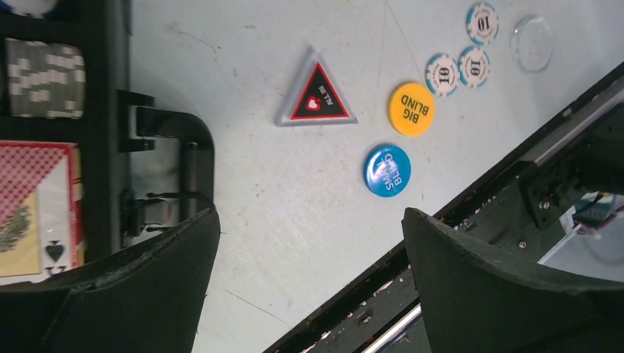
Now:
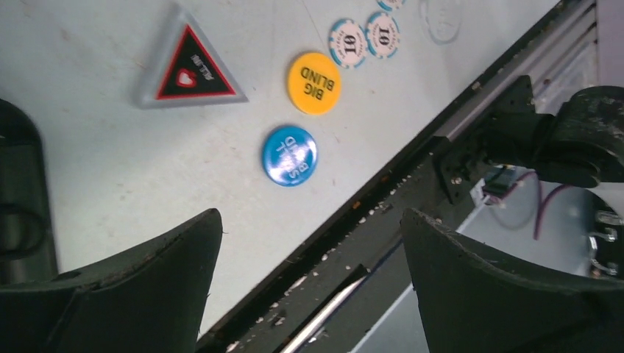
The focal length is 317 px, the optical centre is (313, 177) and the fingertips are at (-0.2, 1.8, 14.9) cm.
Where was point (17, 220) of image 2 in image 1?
[196, 203]
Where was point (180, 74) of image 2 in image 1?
[309, 100]
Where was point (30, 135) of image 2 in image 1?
[210, 143]
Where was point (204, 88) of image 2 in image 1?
[326, 111]
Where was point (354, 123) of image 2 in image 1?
[444, 145]
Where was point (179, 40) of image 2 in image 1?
[311, 74]
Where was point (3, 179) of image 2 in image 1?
[191, 173]
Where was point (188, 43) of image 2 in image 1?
[317, 77]
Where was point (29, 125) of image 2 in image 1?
[209, 136]
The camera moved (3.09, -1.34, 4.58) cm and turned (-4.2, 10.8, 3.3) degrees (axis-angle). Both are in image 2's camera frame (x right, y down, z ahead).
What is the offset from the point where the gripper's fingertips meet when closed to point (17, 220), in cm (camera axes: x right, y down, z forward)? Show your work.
Match in image 1: (196, 203)
Lens distortion: small
Corrected for the turn = (196, 203) rotated by (4.2, -10.8, -3.3) degrees = (124, 190)
Disparity in x = 124 − 17 = 107 px
Pixels from centre = 124 − 313 = -189 px
Depth = (focal length × move right − pixels from centre × move ahead) ÷ disparity = (317 × 3.09 − (-189) × 4.58) ÷ 107 = (979.53 − (-865.62)) ÷ 107 = 1845.15 ÷ 107 = 17.2 cm
Right of the camera ≈ -16.3 cm
Down from the camera ≈ 2.4 cm
From the fingertips = (right, down, depth) − fingertips = (-16.3, 2.4, 17.2) − (-0.2, 1.8, 14.9) = (-16.1, 0.6, 2.3) cm
Between the fingers? no
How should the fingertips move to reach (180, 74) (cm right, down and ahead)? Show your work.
Match in image 1: (309, 100)
Lens distortion: small
Corrected for the turn = (309, 100) rotated by (4.2, -10.8, -3.3) degrees = (242, 75)
Disparity in x = 242 − 180 = 62 px
Pixels from centre = 242 − 313 = -71 px
Depth = (focal length × move right − pixels from centre × move ahead) ÷ disparity = (317 × 3.09 − (-71) × 4.58) ÷ 62 = (979.53 − (-325.18)) ÷ 62 = 1304.71 ÷ 62 = 21.0 cm
Right of the camera = (x − centre x) × depth ÷ focal length = (180 − 313) × 21.0 ÷ 317 = -8.8 cm
Down from the camera = (y − centre y) × depth ÷ focal length = (74 − 177) × 21.0 ÷ 317 = -6.8 cm
From the fingertips = (right, down, depth) − fingertips = (-8.8, -6.8, 21.0) − (-0.2, 1.8, 14.9) = (-8.6, -8.6, 6.1) cm
Between the fingers? no
